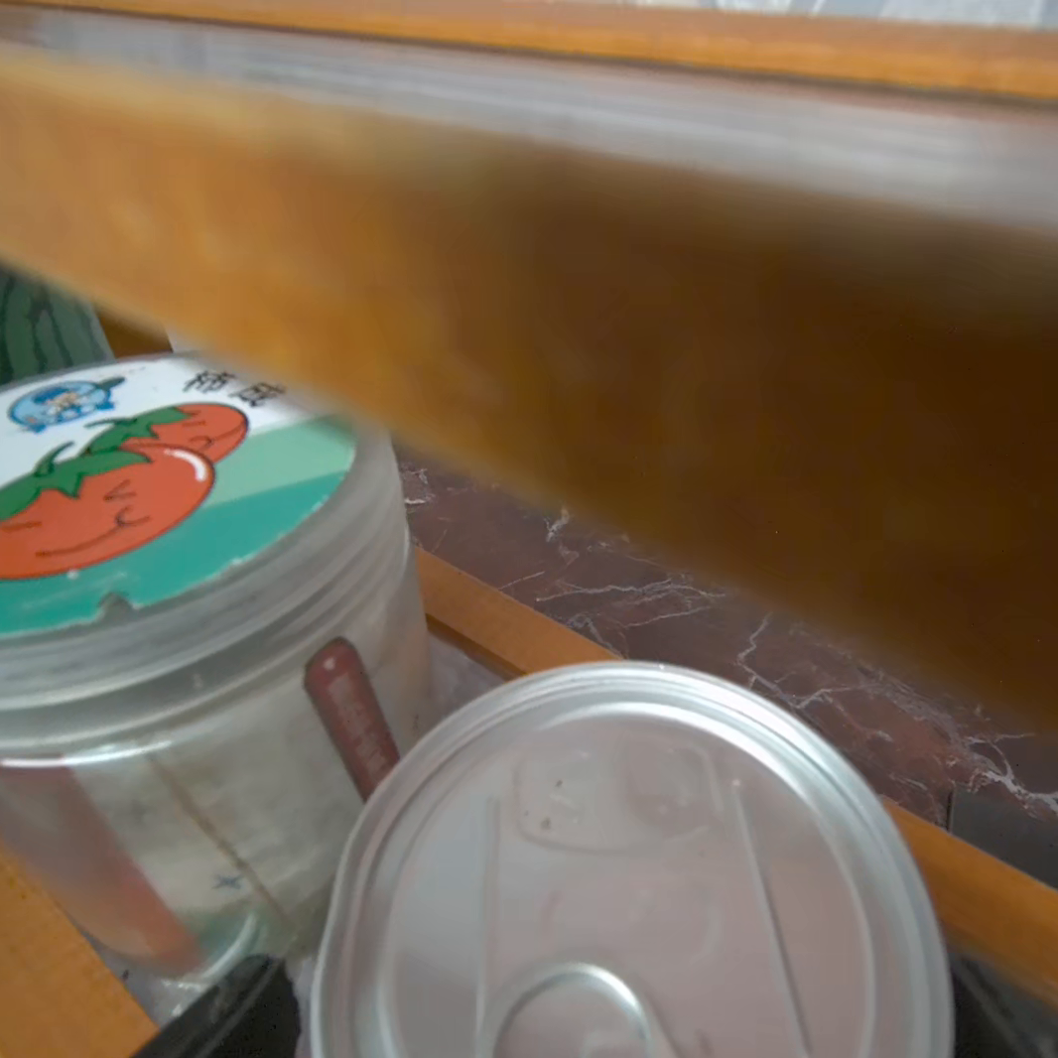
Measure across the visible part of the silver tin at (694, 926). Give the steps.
True size: about 7.5 cm
Opposite edges: (328, 926), (936, 926)
Size in the image = 936 - 328 = 608 px
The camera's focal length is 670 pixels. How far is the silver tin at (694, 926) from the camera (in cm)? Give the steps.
Distance from the camera = focal length * true size / size in the image = 670 * 7.5 / 608 = 8.3 cm
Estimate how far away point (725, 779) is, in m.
0.097
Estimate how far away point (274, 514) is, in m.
0.098
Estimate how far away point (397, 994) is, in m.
0.078
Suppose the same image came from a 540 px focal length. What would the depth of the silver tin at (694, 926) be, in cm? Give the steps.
Distance from the camera = focal length * true size / size in the image = 540 * 7.5 / 608 = 6.7 cm
